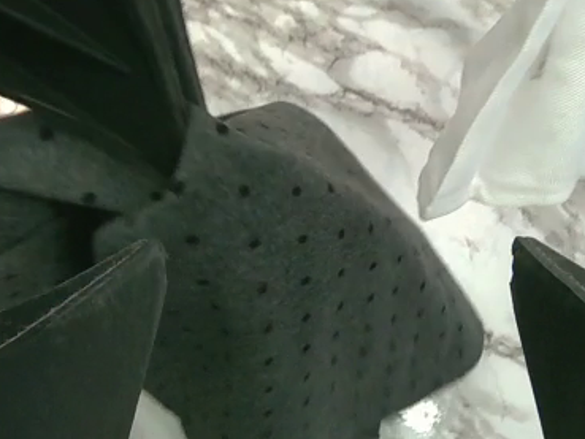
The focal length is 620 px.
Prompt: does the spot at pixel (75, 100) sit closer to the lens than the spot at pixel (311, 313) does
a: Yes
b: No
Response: a

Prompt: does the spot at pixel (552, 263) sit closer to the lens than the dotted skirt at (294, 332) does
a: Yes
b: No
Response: a

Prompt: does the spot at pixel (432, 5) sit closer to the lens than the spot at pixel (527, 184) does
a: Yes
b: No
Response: b

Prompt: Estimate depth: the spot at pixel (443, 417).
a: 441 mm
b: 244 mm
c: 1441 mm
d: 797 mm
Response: a

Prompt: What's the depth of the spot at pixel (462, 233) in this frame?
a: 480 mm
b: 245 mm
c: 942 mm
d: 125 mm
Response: a

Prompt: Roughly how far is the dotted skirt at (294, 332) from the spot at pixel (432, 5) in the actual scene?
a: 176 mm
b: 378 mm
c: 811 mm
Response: b

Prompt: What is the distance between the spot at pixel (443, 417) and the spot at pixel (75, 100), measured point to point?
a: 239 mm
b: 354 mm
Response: b

